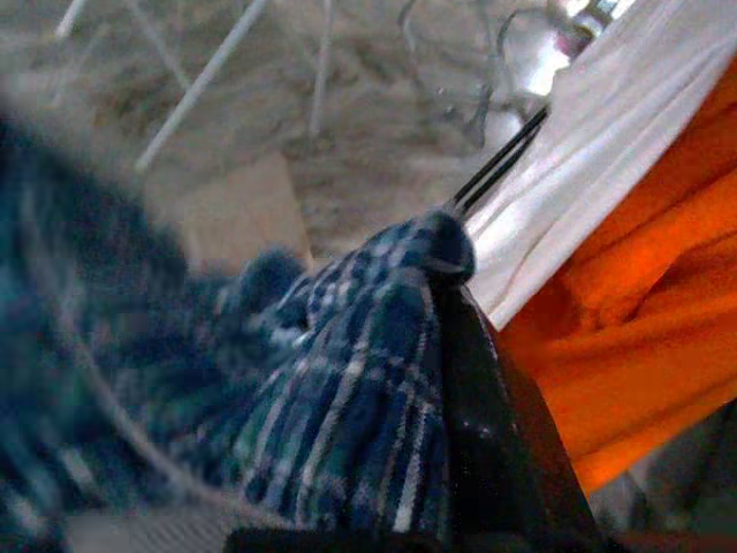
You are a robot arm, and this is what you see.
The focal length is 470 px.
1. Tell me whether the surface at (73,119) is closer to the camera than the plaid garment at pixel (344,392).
Nope.
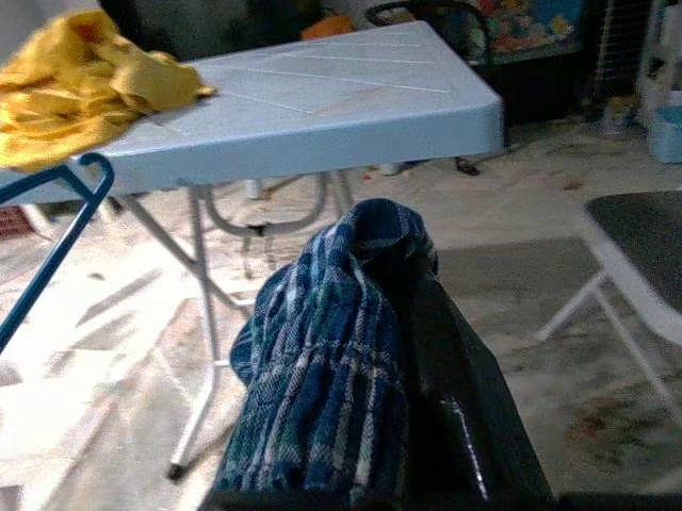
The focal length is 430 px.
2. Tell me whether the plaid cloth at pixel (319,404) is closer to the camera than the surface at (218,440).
Yep.
